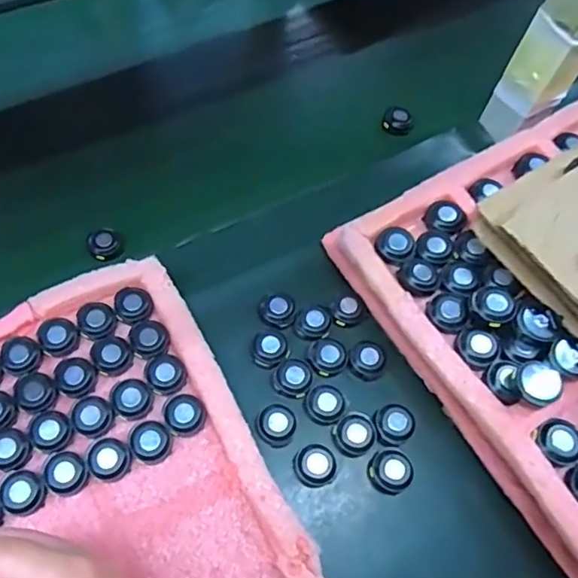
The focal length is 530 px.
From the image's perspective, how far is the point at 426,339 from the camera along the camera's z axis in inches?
15.61

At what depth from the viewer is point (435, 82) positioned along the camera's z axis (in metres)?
0.684

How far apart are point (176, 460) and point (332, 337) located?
155 millimetres

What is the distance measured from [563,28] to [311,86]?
267 millimetres

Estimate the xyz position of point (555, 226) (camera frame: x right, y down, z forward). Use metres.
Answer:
(0.189, -0.043, 0.413)

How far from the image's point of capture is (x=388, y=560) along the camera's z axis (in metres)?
0.399

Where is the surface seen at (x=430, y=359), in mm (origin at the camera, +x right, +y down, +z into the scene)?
(98, 50, 388)

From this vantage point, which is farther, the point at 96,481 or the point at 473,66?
the point at 473,66

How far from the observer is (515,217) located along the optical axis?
1.351ft

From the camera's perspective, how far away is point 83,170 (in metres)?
0.507

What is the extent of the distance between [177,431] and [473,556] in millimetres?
234

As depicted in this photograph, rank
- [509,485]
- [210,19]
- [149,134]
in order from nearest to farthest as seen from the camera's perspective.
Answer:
[509,485] < [149,134] < [210,19]

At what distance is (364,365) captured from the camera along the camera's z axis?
42.4cm

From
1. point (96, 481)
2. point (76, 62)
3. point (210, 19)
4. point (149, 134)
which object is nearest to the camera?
point (96, 481)

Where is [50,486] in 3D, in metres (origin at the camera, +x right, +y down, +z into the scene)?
(-0.163, 0.135, 0.341)

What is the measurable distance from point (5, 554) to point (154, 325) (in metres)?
0.197

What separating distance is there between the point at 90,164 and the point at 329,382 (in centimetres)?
31.3

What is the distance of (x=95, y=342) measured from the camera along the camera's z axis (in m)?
0.392

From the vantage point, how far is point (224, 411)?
0.372 meters

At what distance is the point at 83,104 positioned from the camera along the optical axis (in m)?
0.563

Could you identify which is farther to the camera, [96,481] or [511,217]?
[511,217]

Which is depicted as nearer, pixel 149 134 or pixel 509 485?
pixel 509 485

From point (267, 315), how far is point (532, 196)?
21.5cm
